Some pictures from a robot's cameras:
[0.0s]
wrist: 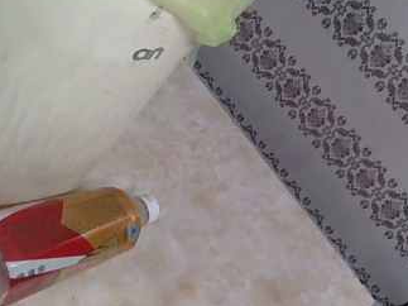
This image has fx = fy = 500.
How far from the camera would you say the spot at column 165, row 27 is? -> 30.9 cm
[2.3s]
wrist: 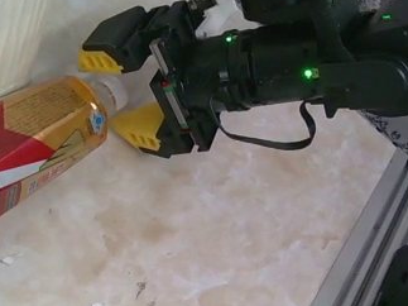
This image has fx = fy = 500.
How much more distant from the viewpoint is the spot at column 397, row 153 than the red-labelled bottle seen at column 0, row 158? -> 31.1 cm
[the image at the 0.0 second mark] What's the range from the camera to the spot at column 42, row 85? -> 31.6 cm
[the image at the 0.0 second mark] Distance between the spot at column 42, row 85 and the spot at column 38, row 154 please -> 7.8 cm
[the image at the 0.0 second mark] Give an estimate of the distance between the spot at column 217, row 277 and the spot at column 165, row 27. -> 32.7 cm
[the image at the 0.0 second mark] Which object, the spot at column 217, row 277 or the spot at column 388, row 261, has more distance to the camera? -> the spot at column 388, row 261
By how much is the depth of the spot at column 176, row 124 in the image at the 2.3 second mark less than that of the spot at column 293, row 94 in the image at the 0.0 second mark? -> 38.6 cm
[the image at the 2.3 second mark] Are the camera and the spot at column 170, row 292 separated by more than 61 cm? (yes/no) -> no
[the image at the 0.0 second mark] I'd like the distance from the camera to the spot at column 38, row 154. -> 37.6 cm
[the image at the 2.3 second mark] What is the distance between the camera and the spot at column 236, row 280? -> 43.0 cm
